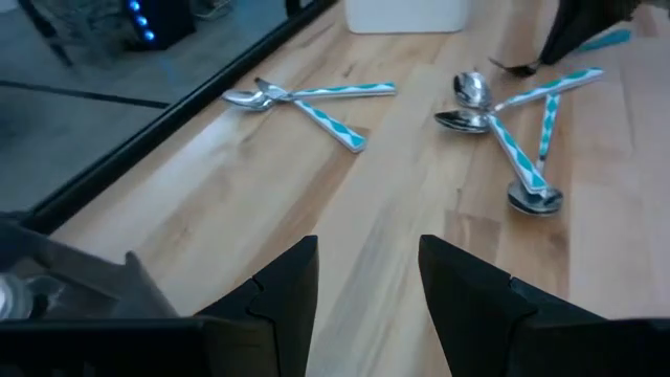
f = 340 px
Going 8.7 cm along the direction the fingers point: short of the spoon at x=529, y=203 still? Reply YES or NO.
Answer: YES.
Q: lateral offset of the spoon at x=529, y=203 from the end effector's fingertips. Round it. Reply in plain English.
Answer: To line the gripper up with the spoon at x=529, y=203, it needs to move 5 in right.
